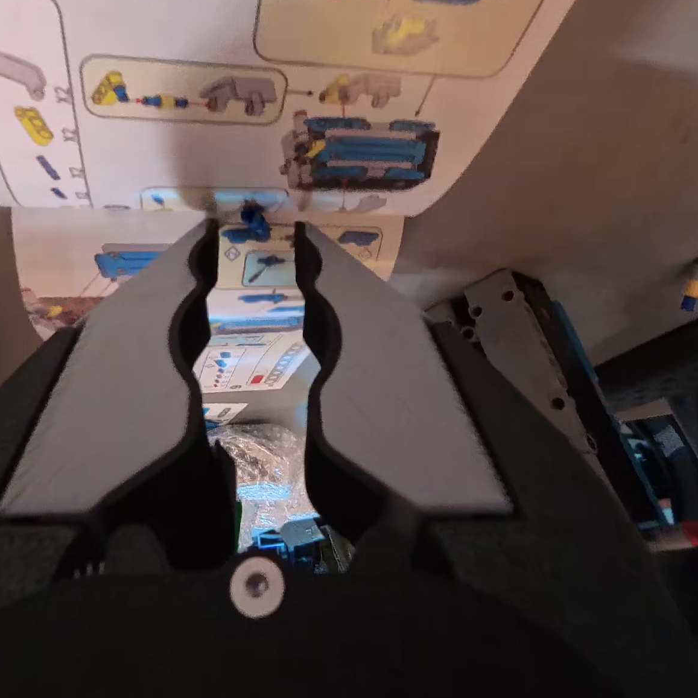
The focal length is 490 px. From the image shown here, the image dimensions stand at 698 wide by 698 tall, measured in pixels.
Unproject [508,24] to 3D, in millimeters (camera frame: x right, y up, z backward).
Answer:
(34, 71, -104)

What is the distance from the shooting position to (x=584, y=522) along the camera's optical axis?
0.237ft

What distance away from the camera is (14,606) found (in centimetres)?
4.9

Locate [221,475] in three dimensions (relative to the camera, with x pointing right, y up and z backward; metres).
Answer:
(-0.091, -0.084, -0.341)

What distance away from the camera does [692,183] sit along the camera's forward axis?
200mm

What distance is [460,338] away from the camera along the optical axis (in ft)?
0.319

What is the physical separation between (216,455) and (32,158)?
10.90 inches

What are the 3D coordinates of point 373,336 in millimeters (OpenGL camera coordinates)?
(3, 3, -94)

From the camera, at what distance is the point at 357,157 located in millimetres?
126

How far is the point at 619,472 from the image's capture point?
216mm

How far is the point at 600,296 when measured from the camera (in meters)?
0.290

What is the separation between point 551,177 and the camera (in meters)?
0.175

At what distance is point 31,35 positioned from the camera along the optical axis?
73 mm
